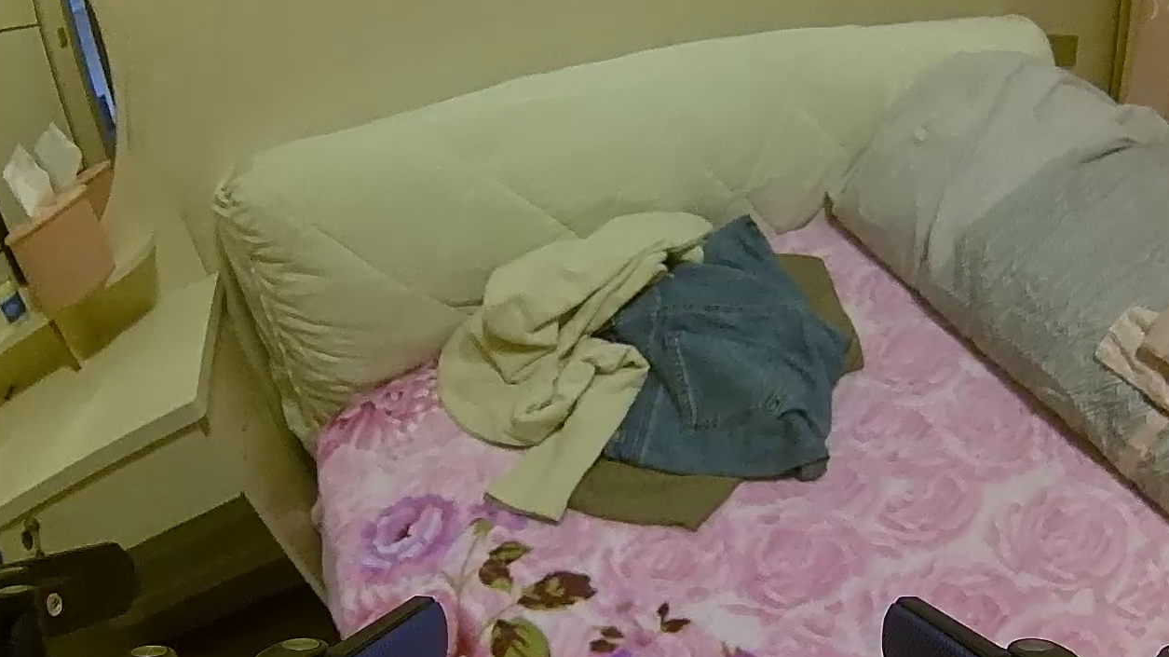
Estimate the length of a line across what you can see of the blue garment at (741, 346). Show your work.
Real span ≈ 22.3 cm
Edges: (612, 337), (846, 355)
Apparent span = √((846 - 612)² + (355 - 337)²) = 235 px
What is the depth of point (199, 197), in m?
0.675
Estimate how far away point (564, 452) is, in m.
0.588
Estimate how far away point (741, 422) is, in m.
0.568
